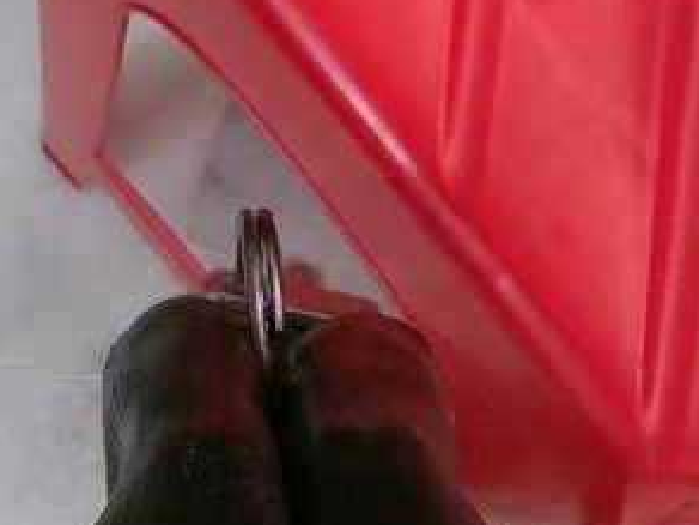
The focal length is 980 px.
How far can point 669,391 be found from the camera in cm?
21.4

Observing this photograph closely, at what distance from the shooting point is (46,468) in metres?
0.588

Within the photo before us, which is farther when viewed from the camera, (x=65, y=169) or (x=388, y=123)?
(x=65, y=169)

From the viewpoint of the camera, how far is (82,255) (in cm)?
60.7

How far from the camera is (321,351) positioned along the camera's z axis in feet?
0.302

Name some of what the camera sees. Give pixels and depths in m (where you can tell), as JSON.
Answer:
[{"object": "red plastic stool", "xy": [568, 65], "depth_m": 0.216}, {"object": "thin metal key ring", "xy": [259, 272]}]

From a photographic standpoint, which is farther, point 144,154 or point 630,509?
point 144,154

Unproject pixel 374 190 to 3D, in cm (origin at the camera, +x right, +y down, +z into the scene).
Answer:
(0.5, -1.5, 21.2)

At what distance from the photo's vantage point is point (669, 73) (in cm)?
22.2

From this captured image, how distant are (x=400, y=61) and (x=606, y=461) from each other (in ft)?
0.311

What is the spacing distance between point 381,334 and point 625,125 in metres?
0.130

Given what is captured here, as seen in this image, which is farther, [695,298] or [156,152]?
[156,152]

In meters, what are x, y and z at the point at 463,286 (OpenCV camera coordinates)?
(0.023, 0.005, 0.211)

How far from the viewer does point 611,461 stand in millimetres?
214

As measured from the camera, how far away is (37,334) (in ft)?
1.957

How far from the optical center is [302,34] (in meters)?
0.201

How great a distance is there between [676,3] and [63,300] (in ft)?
1.509

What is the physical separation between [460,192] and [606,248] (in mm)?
34
